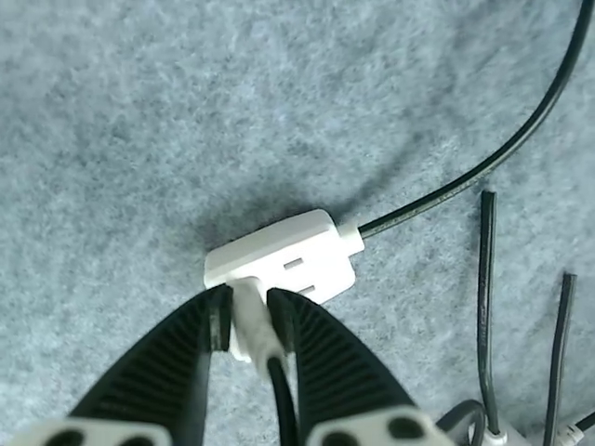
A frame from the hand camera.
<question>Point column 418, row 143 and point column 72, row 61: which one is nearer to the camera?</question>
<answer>point column 72, row 61</answer>
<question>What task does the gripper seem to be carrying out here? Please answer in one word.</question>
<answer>Plugging</answer>
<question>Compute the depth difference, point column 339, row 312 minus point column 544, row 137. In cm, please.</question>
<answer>2.5 cm</answer>
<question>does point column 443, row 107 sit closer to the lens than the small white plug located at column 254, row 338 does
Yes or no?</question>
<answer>no</answer>
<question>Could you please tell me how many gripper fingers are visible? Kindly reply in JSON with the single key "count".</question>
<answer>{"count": 2}</answer>
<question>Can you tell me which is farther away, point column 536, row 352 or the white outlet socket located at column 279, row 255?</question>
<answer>point column 536, row 352</answer>
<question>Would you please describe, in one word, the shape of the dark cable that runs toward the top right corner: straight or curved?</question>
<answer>Curved</answer>
